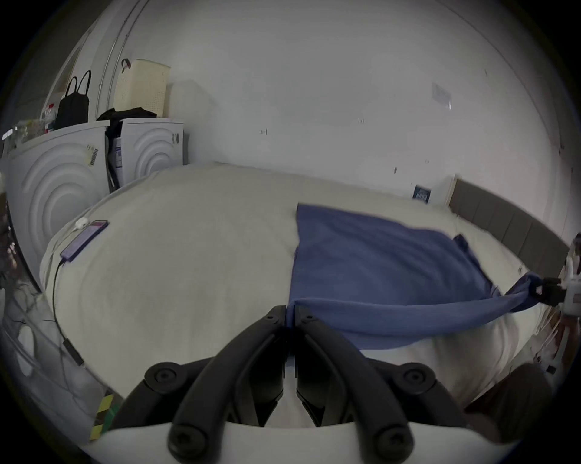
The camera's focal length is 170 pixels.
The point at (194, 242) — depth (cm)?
28.6
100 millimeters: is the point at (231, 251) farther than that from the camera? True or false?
true
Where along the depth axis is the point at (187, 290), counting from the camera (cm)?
19.7
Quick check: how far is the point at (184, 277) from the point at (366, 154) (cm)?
124.8
